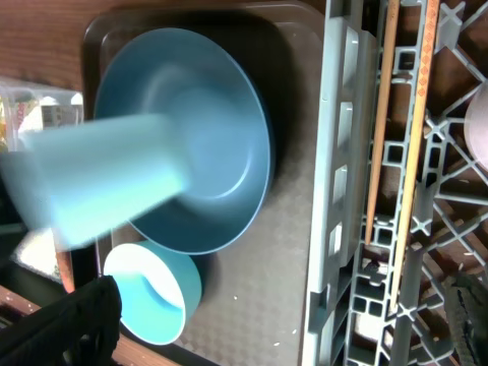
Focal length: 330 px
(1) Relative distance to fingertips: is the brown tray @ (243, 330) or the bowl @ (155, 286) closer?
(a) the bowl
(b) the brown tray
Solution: b
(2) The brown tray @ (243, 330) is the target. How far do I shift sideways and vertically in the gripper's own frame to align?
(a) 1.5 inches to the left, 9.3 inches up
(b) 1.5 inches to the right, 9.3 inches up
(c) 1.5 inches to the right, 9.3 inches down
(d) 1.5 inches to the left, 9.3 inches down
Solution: d
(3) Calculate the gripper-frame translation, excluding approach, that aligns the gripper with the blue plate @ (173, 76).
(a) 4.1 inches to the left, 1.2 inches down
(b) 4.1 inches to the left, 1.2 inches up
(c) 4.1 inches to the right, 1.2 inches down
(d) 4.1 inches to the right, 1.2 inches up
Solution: b
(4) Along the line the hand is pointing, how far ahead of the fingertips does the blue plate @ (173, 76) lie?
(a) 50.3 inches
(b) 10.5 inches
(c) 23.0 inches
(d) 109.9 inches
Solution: b
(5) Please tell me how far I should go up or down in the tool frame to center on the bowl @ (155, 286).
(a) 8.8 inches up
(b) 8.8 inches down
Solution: b
